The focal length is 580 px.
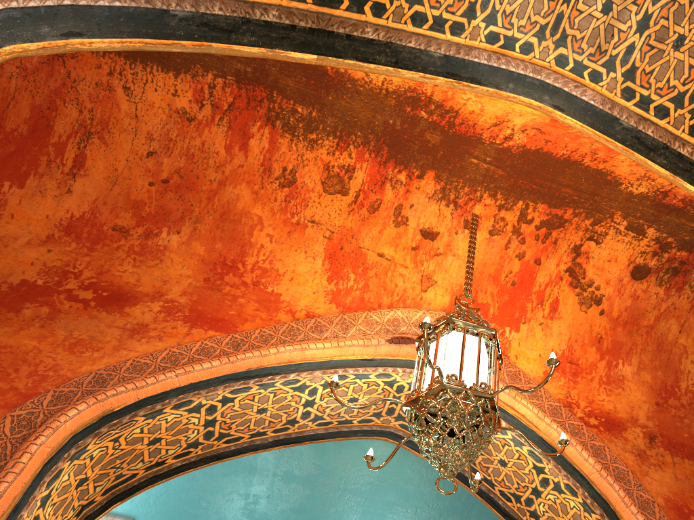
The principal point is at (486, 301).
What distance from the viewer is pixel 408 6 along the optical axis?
2.57 metres

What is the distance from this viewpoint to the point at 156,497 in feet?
19.4

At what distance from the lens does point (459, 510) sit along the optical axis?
5.91 meters

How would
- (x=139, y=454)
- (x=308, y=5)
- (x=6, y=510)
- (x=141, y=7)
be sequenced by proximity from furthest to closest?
(x=139, y=454)
(x=6, y=510)
(x=308, y=5)
(x=141, y=7)

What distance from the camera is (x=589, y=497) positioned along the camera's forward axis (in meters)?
4.18

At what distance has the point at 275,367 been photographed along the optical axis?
3.93m

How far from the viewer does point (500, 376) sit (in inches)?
174

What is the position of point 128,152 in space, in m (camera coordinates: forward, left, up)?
(4.10, 2.56, 1.06)

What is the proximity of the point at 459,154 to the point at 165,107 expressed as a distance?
2087 mm

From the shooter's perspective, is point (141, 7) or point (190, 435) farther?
point (190, 435)

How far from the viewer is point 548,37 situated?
2.88m

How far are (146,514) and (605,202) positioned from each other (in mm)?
5672

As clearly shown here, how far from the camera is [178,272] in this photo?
4059 millimetres

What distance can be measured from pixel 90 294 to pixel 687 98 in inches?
148

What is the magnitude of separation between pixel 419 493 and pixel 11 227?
3.98m

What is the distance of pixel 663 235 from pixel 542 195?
1.05 metres

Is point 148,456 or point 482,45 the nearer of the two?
point 482,45

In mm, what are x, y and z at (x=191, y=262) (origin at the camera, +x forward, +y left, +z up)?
(4106, 2101, 277)

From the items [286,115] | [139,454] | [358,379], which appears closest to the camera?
[139,454]

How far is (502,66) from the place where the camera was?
9.63 ft

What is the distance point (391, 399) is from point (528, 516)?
2.40 m

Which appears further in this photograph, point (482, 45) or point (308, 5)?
point (482, 45)

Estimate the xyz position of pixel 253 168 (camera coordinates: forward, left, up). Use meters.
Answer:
(4.25, 1.73, 0.98)
